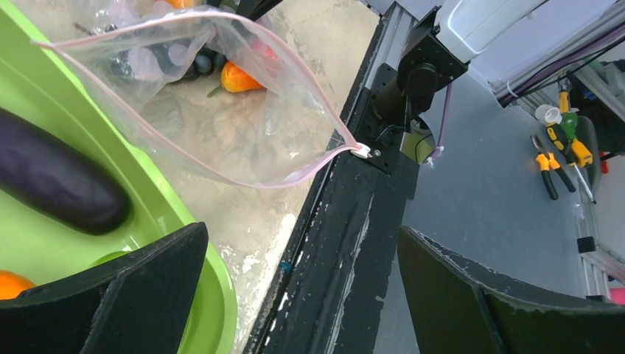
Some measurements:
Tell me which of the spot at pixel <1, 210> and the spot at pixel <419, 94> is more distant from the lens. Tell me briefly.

Farther: the spot at pixel <419, 94>

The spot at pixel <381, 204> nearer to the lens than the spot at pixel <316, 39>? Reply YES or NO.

YES

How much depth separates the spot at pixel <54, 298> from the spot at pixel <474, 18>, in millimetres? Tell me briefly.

Roughly 245 millimetres.

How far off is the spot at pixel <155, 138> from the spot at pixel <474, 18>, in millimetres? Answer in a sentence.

They're about 313 millimetres apart.

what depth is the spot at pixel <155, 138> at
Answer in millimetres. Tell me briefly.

162 millimetres or so.

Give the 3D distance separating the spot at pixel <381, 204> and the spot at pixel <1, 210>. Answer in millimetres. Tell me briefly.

Around 362 millimetres, point to point.

